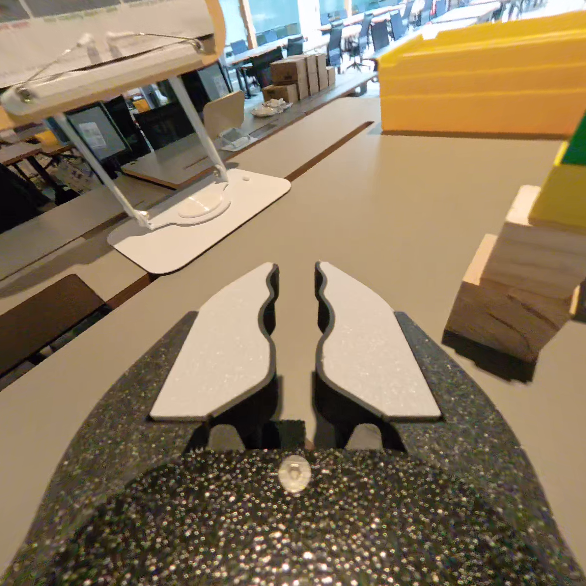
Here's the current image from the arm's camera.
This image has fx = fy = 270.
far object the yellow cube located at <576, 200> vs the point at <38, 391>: point at <38, 391>
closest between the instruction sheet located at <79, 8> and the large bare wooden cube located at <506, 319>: large bare wooden cube
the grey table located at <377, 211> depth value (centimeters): 30.7
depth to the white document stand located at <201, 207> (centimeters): 36.3
